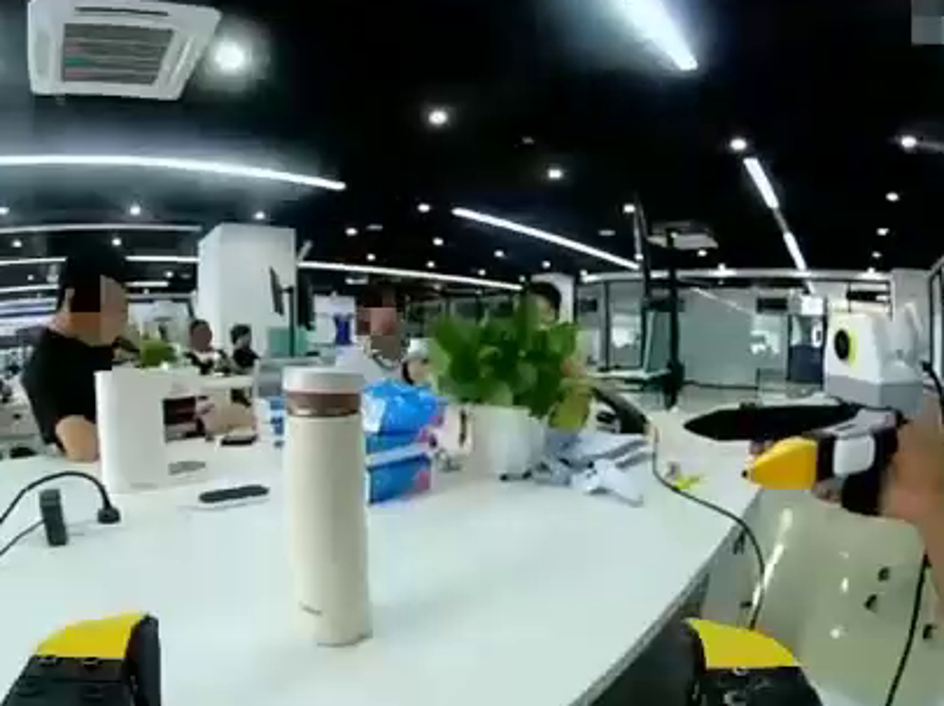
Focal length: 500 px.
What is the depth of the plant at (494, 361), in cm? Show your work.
True size: about 25.0 cm
Endpoints: (432, 361), (569, 361)
Size in the image = 569 - 432 = 137 px
Distance = focal length * true size / size in the image = 500 * 25.0 / 137 = 91.2 cm
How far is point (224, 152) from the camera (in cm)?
379.1
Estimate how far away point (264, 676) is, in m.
0.316
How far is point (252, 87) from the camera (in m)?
2.853
